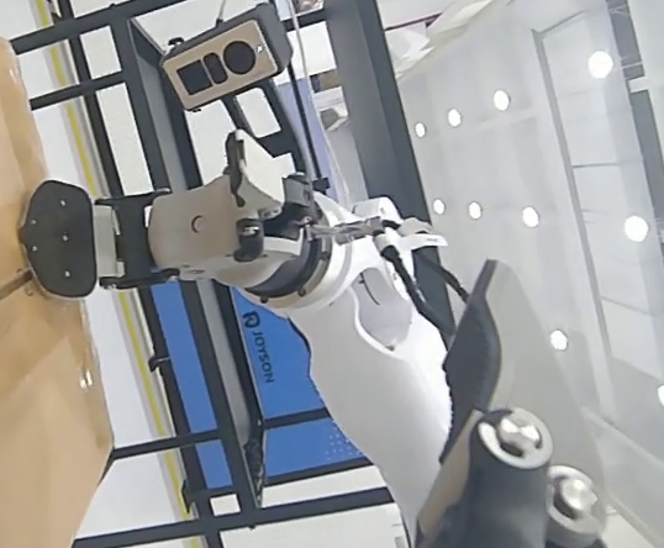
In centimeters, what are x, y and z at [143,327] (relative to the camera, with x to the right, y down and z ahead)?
(-101.3, 29.9, 312.5)

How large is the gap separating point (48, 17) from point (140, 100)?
257.2cm

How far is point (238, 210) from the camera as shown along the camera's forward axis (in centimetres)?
26.7

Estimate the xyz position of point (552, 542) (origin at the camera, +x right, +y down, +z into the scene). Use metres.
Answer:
(0.029, 0.035, 0.086)

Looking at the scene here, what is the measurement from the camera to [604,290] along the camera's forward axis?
5.592 m

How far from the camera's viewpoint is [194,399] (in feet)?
10.021

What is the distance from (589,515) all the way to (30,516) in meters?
0.213

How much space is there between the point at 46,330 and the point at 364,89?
693mm

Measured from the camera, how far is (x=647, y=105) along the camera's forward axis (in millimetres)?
4962

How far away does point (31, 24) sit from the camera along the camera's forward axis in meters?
2.537

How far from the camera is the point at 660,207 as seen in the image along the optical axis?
507.7cm

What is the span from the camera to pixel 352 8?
0.822m

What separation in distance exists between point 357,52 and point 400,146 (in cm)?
15.7

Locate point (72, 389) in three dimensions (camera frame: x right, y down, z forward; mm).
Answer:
(-131, 60, 285)

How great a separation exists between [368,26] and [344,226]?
0.546 meters

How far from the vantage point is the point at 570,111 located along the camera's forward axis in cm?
530.3

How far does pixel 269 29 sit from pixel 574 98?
5536 mm

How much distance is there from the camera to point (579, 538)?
8.5cm
